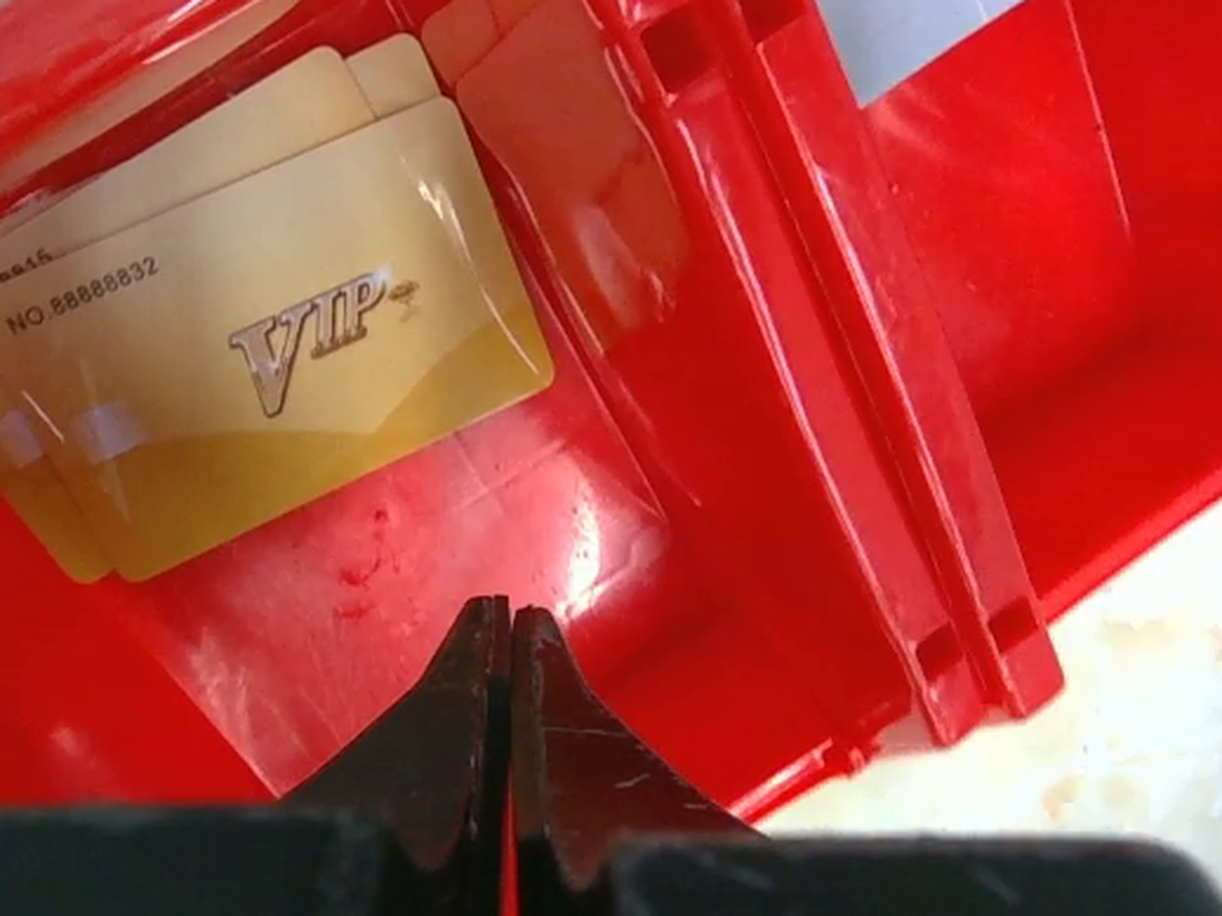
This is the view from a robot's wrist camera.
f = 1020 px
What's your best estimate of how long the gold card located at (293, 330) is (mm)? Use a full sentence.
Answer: The actual length of the gold card located at (293, 330) is close to 81 mm.
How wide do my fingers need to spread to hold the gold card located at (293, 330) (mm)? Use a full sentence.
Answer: The width across the gold card located at (293, 330) works out to 53 mm.
